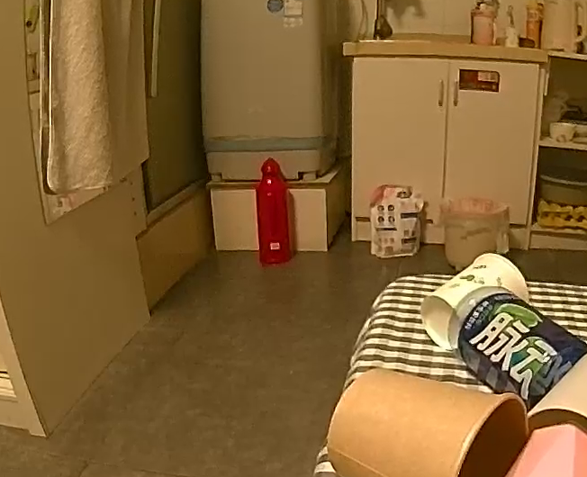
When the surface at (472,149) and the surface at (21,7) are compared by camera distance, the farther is the surface at (472,149).
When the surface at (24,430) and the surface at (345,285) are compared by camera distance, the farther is the surface at (345,285).
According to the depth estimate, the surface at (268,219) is 6.8 ft from the camera.
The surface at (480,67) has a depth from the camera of 6.3 ft.
